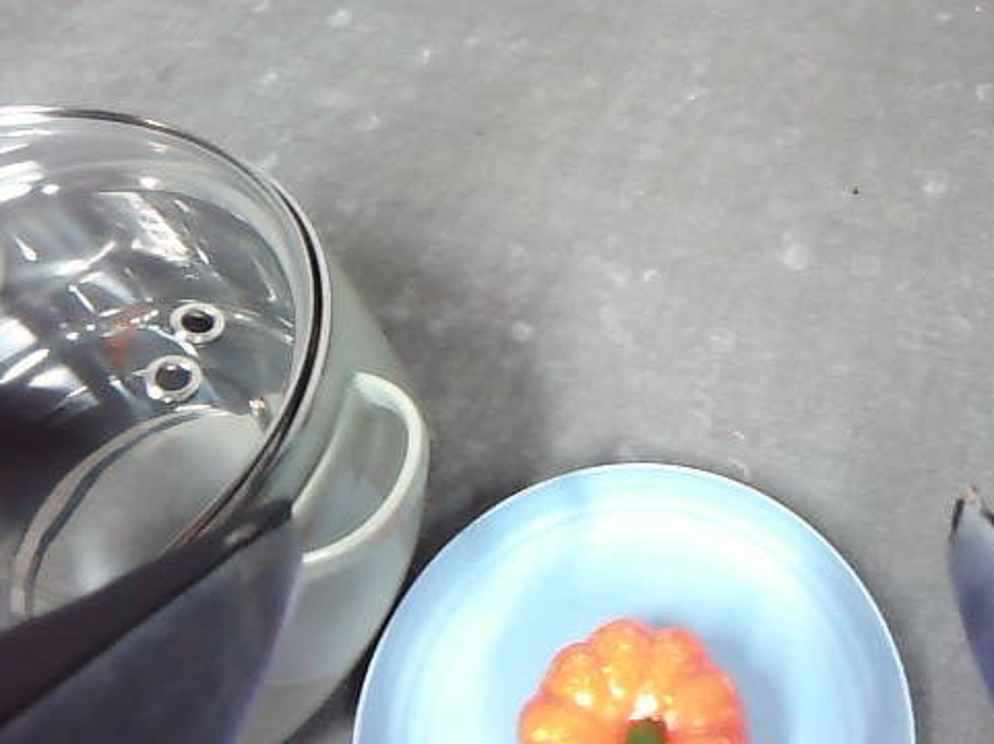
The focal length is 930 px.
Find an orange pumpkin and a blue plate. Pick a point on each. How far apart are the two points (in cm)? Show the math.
Orange pumpkin: pixel (637, 693), depth: about 30.5 cm
Blue plate: pixel (660, 544), depth: about 38.9 cm
Offset across the image: about 3.2 cm
Depth offset = 38.9 - 30.5 = 8.4 cm
Total distance = sqrt(offset across the image^2 + depth offset^2) = sqrt(3.2^2 + 8.4^2) = 9.0 cm
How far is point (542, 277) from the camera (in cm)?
48.5
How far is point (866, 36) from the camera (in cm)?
57.1
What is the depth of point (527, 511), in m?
0.386
